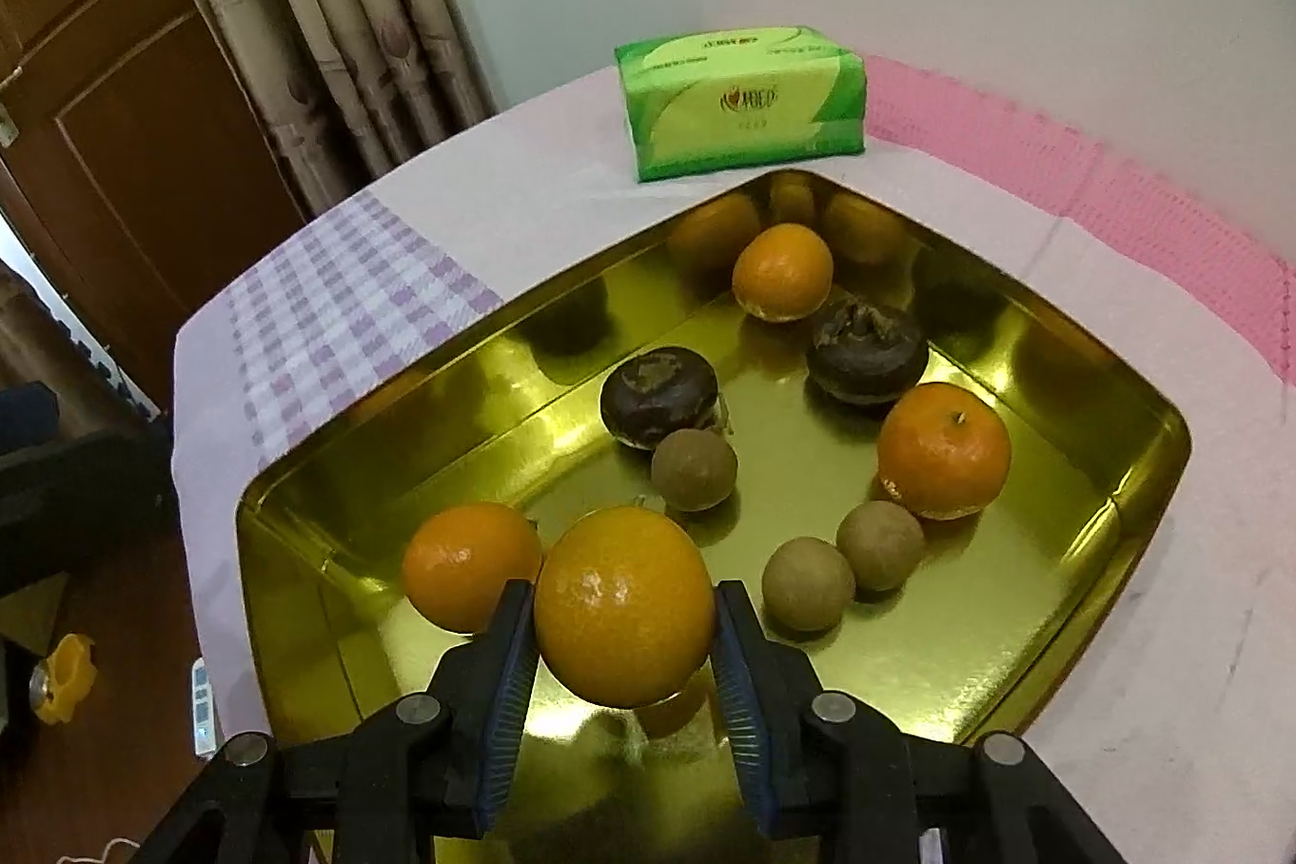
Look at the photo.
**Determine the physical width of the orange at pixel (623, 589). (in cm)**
Around 3.4 centimeters

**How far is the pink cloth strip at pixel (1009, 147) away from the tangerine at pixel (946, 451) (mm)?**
Around 284 millimeters

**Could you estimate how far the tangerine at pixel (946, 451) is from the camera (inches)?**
Around 5.4 inches

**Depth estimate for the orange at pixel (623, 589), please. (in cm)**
Around 10.2 centimeters

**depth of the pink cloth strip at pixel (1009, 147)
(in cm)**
Around 27.5 centimeters

